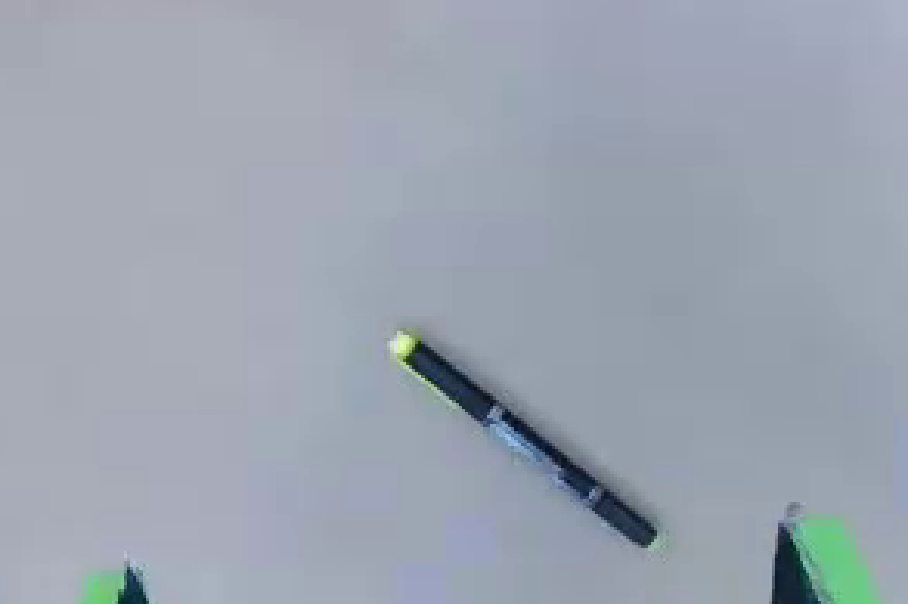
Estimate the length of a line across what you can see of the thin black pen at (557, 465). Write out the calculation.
Actual size ~ 13.4 cm
Edges: (395, 338), (655, 543)
Apparent size = sqrt((655 - 395)**2 + (543 - 338)**2) = 331 px
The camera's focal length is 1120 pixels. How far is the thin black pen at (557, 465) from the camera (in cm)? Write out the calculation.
Depth = focal length * actual size / apparent size = 1120 * 13.4 / 331 = 45.3 cm
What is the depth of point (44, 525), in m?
0.498
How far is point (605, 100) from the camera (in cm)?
40.7
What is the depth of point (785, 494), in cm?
42.1
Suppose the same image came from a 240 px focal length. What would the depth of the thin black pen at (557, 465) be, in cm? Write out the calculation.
Depth = focal length * actual size / apparent size = 240 * 13.4 / 331 = 9.7 cm
